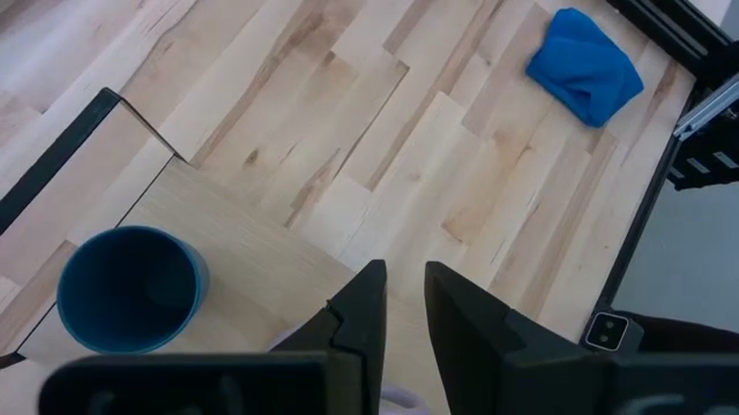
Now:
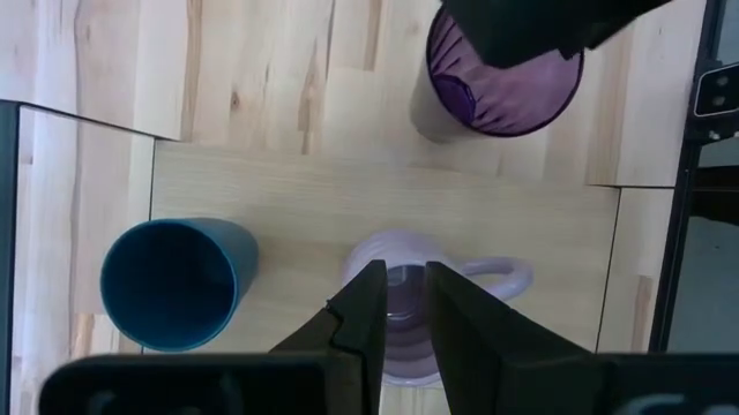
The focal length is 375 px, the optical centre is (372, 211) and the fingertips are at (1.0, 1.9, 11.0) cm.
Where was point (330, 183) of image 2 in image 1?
[295, 261]
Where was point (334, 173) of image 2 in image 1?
[301, 254]
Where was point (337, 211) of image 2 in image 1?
[290, 288]
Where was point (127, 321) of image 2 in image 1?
[77, 321]
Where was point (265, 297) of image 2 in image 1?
[193, 340]
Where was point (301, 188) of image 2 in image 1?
[269, 253]
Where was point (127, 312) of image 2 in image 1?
[79, 313]
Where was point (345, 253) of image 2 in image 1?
[279, 328]
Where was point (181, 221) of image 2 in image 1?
[167, 235]
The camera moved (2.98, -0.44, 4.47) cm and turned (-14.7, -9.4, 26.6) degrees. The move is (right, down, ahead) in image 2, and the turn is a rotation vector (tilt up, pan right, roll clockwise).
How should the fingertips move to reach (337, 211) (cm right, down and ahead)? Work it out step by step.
Same point in image 1: (290, 288)
Lens distortion: small
With the camera's turn undone = (290, 288) rotated by (14.7, 9.4, -26.6) degrees = (372, 207)
Shift in x = 372 - 337 = 35 px
Pixels from centre = 372 - 372 = 0 px
Depth = (focal length · move right - pixels from centre · move ahead) / shift = (375 · 2.98 - 0 · 4.47) / 35 = (1117.5 - 0) / 35 = 1117.5 / 35 = 31.9 cm
Right of the camera = (x - centre x) · depth / focal length = (337 - 372) · 31.9 / 375 = -3.0 cm
Down from the camera = (y - centre y) · depth / focal length = (211 - 211) · 31.9 / 375 = 0.0 cm
Offset = (right, down, depth) - fingertips = (-3.0, 0.0, 31.9) - (1.0, 1.9, 11.0) = (-4.0, -1.9, 20.9) cm
Would the fingertips close on that exact spot? no
